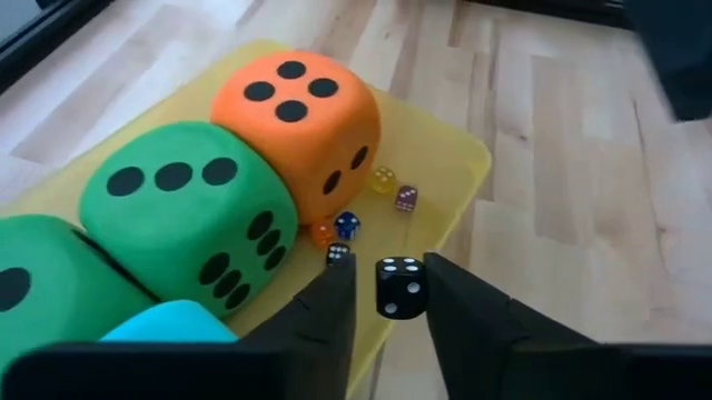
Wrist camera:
Can u tell how long the orange die at column 296, row 111 is
Answer in cm.
10.5 cm.
I want to know how far the small black die at column 397, row 286 is from the teal die at column 167, row 326. Answer in cm.
8.5 cm.
Please compare the yellow tray and the small black die at column 397, row 286 and say which is nearer to the camera.
The small black die.
Which has the lower depth value, the teal die at column 167, row 326 or the orange die at column 296, row 111?
The teal die.
